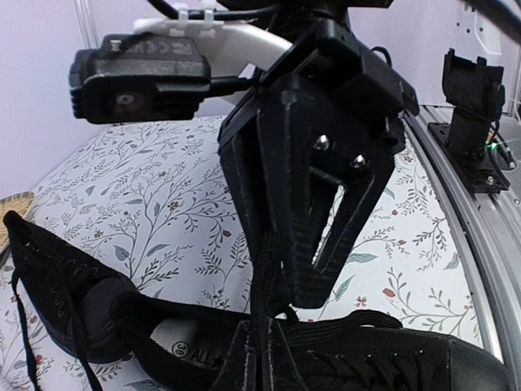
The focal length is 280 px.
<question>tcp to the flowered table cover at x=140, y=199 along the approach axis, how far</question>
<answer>approx. 25.8 cm</answer>
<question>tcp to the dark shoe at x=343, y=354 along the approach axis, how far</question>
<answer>approx. 1.4 cm</answer>
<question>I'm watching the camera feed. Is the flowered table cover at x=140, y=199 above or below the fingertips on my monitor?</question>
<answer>above</answer>
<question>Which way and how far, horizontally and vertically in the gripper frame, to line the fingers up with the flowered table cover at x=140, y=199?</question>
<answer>16.4 cm left, then 7.7 cm down</answer>
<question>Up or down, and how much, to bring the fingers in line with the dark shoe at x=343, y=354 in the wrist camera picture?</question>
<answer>4.6 cm down</answer>
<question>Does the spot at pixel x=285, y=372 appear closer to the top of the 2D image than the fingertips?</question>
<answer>no</answer>
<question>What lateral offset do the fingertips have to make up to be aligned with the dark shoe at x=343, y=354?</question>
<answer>4.5 cm right</answer>
